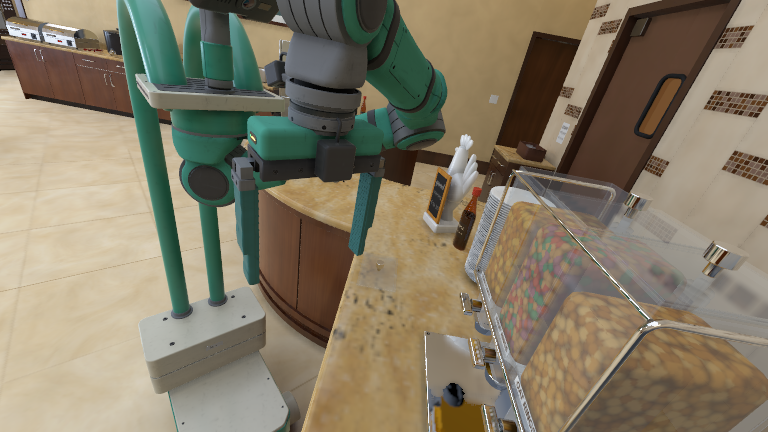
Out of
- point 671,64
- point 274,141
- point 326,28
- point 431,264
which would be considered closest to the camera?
point 326,28

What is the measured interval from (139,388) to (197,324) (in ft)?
1.662

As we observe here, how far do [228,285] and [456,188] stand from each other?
165.6cm

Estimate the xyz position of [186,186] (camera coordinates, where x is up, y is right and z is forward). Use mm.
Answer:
(60, -399, 621)

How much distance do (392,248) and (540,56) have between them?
15.518 ft

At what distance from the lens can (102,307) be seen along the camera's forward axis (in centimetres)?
175.4

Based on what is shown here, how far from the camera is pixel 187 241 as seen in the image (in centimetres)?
239.8

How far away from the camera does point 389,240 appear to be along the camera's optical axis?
1.267 m

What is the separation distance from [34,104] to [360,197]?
694.5cm

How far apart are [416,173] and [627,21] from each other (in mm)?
2873

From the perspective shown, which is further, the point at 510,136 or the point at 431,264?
the point at 510,136

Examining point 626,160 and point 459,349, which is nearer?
point 459,349

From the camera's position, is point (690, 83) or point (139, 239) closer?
point (690, 83)

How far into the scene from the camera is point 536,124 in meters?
4.967

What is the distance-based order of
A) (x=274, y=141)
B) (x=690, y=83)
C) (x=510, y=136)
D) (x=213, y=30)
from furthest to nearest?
(x=510, y=136) > (x=690, y=83) > (x=213, y=30) > (x=274, y=141)

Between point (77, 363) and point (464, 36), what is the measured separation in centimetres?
515.5

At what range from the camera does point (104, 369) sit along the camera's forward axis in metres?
1.459

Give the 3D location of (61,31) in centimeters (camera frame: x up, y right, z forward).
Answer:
(258.8, -452.4, 431.5)

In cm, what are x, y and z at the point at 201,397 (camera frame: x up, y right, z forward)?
(-71.8, -72.2, 121.7)

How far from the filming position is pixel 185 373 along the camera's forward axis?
122.7 cm

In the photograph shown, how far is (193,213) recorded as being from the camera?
2.757 metres

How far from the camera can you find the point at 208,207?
1159 mm

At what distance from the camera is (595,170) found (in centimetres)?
263.5
